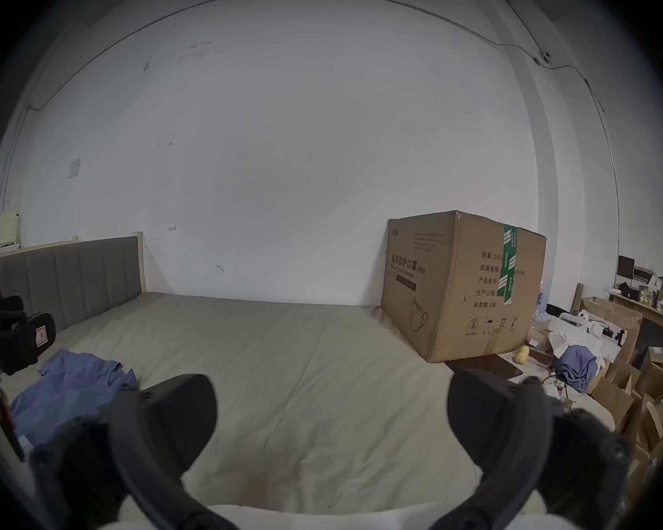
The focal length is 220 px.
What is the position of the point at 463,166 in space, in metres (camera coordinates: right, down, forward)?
(0.862, -0.650, 1.149)

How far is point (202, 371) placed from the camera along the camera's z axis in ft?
1.552

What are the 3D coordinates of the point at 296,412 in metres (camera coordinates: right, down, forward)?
(-0.076, 0.320, 0.392)

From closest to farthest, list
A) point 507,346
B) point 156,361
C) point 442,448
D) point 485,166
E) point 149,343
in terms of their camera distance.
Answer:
point 442,448
point 156,361
point 149,343
point 507,346
point 485,166

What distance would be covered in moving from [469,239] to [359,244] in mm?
662

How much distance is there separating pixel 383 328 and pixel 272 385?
1.845 ft

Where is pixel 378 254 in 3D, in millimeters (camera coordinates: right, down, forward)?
(265, -58, 1195)

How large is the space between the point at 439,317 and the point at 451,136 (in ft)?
3.965

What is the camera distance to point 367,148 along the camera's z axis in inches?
43.05

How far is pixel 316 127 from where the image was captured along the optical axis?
1.050m

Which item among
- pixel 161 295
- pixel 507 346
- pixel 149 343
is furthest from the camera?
pixel 161 295

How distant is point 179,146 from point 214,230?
61.8cm

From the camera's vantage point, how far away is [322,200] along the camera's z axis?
112.1 centimetres

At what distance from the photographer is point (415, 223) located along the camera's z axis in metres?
0.834

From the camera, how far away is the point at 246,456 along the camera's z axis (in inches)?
10.11

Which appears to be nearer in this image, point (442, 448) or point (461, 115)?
point (442, 448)

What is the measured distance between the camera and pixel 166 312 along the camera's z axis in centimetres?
81.1

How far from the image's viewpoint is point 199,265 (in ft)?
3.624

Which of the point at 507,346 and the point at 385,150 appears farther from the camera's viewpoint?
the point at 385,150

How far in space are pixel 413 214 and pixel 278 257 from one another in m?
0.805

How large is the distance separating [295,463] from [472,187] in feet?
5.251

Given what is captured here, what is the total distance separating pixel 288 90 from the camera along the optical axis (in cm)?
99.4

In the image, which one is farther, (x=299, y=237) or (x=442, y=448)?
(x=299, y=237)
